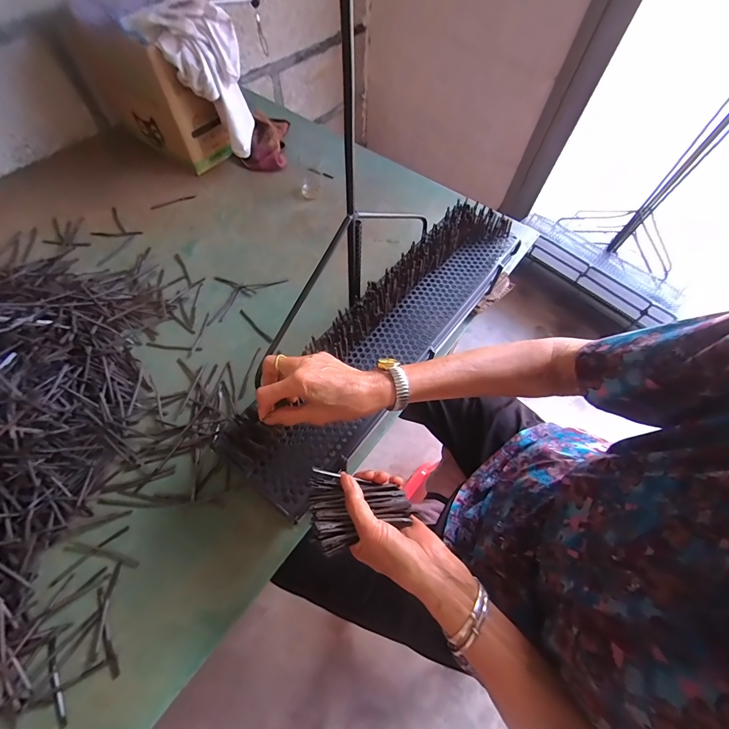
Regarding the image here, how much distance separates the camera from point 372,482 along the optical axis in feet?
1.214

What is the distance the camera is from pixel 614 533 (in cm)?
26.9

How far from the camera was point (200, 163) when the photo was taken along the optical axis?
0.816 meters

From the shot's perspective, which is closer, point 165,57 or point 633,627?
point 633,627

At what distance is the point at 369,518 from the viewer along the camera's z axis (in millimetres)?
333

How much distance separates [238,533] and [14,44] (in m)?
1.082

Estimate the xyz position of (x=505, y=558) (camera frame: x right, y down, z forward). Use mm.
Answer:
(164, 224, 392)

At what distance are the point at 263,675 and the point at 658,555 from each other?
97.6 cm

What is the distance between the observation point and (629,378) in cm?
30.3

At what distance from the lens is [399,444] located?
112.9 cm

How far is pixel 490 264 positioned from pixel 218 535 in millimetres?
607

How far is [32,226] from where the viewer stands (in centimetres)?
73.1

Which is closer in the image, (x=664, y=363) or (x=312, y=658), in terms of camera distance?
(x=664, y=363)

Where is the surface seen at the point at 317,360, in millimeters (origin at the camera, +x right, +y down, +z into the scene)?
(-52, -5, 378)

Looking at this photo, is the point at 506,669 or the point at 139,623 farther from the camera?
the point at 139,623

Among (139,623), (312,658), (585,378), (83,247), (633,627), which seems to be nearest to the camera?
(633,627)

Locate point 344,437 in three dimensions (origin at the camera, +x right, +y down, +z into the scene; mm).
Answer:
(-27, 100, 463)

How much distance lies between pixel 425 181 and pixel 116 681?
1.064 metres

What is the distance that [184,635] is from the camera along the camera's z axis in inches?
15.85

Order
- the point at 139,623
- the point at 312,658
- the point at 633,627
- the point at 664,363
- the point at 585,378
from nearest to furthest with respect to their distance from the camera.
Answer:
1. the point at 633,627
2. the point at 664,363
3. the point at 585,378
4. the point at 139,623
5. the point at 312,658

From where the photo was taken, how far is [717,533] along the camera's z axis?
0.204 metres

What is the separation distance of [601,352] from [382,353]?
0.271m

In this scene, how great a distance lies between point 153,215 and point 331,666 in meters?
1.198
